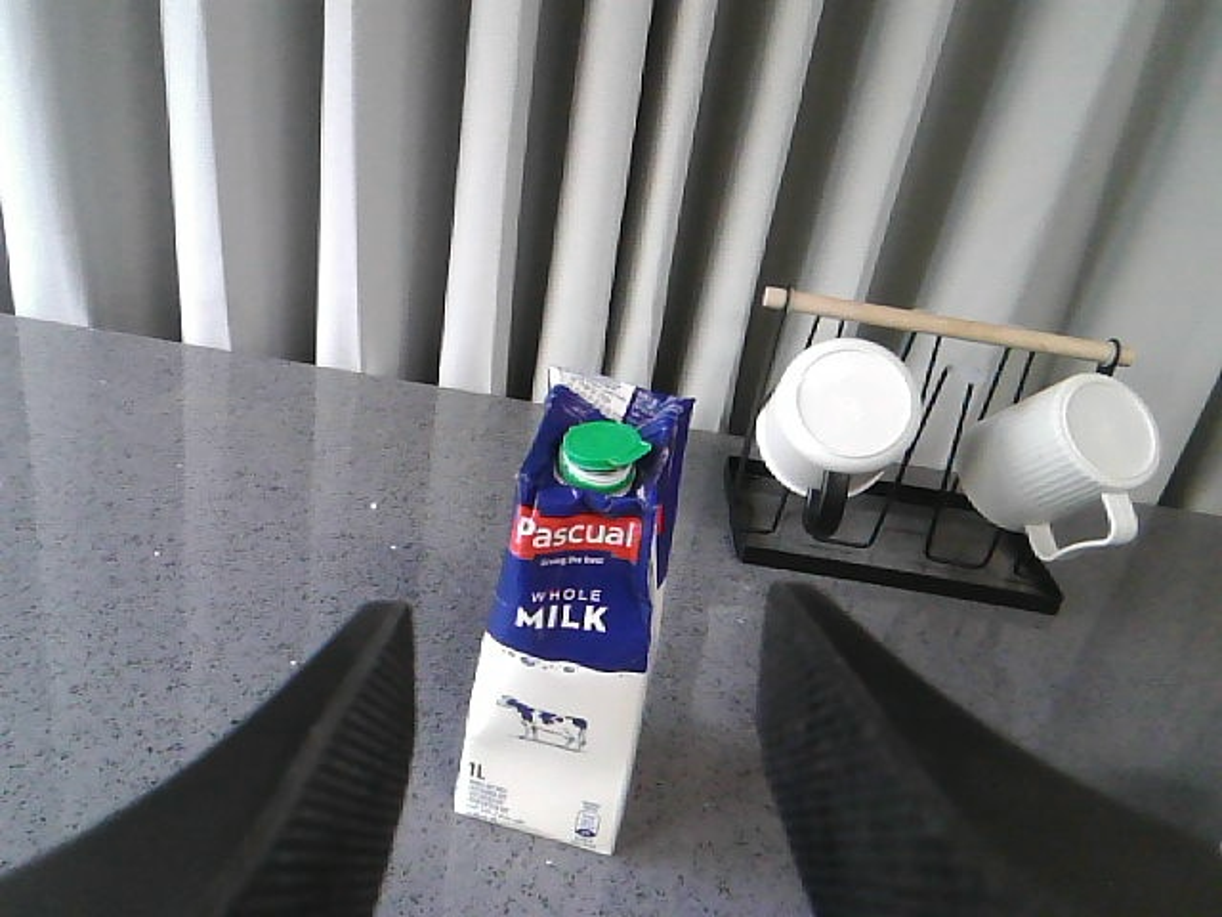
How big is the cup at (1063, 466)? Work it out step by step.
True size ≈ 9.9 cm
Edge pixels: (1031, 398), (1102, 546)
Size in the image = √((1102 − 1031)² + (546 − 398)²) = 164 px
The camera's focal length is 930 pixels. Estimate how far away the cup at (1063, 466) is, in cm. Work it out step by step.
Distance from the camera = focal length × true size ÷ size in the image = 930 × 9.9 ÷ 164 = 56.1 cm
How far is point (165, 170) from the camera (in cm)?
79.2
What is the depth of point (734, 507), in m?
0.700
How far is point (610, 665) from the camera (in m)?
0.373
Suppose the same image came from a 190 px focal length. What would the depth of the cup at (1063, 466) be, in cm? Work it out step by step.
Distance from the camera = focal length × true size ÷ size in the image = 190 × 9.9 ÷ 164 = 11.5 cm
